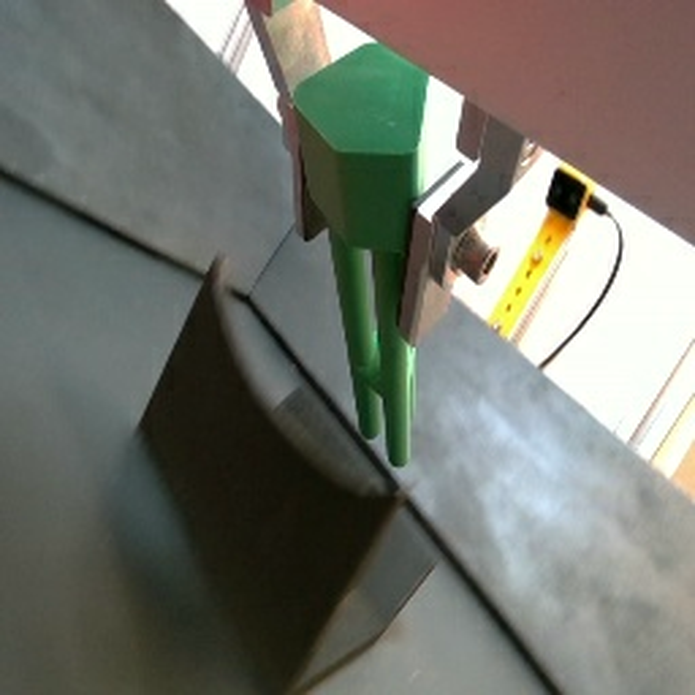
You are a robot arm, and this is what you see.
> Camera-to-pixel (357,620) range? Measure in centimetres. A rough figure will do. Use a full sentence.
Pixel (357,620) has a depth from the camera of 20 cm.
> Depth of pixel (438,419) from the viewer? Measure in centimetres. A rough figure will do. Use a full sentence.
From where the picture was taken, pixel (438,419) is about 41 cm away.
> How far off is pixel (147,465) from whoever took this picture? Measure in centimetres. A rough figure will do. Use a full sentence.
Pixel (147,465) appears at a camera distance of 19 cm.
